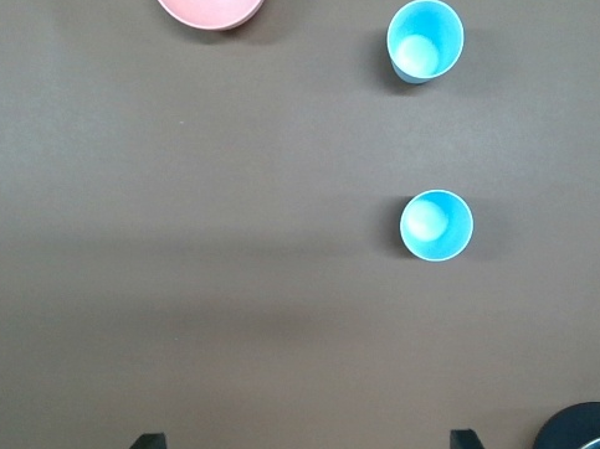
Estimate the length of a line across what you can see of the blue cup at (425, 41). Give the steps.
Physical size ≈ 8.0 cm
Endpoints: (388, 41), (462, 41)
Size in pixels = 462 − 388 = 74 px
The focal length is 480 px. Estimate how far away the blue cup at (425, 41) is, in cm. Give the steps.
Distance = focal length × physical size ÷ size in pixels = 480 × 8.0 ÷ 74 = 51.9 cm
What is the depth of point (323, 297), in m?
0.616
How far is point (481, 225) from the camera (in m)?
0.590
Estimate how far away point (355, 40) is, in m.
0.559
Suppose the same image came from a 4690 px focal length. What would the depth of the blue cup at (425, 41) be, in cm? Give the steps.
Distance = focal length × physical size ÷ size in pixels = 4690 × 8.0 ÷ 74 = 507.0 cm
